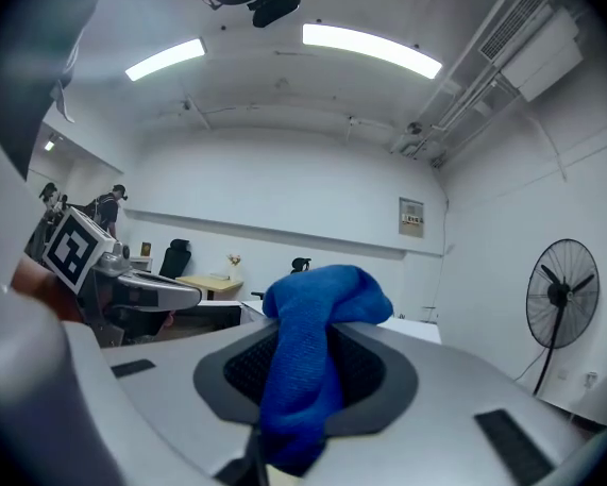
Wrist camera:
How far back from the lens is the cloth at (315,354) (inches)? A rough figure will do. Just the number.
3
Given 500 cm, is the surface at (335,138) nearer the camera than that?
yep
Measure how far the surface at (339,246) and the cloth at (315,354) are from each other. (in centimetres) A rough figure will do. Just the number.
205
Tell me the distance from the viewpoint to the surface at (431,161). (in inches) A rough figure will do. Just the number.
83
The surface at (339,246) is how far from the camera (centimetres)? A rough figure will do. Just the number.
207
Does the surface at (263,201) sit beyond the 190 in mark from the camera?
nope
